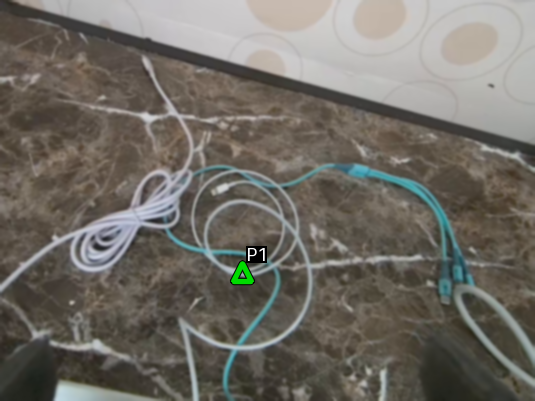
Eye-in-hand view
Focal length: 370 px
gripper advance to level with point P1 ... 20cm
